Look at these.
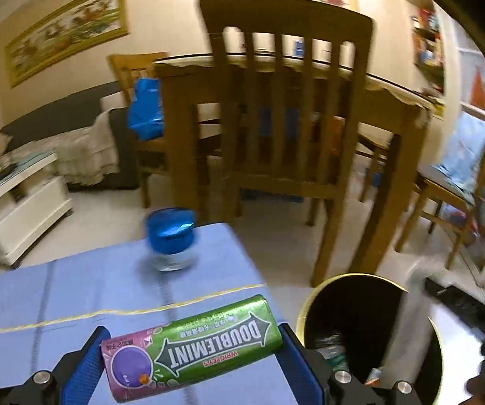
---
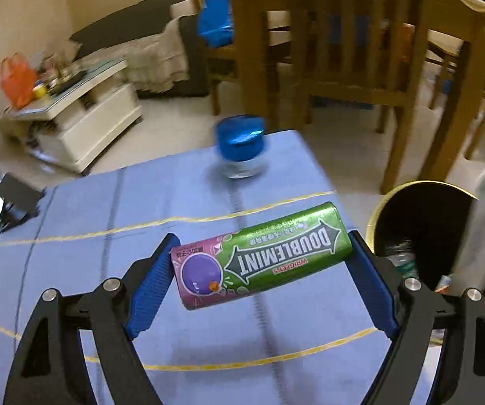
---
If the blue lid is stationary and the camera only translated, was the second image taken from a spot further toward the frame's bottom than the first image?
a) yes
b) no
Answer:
a)
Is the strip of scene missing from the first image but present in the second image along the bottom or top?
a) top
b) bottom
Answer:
b)
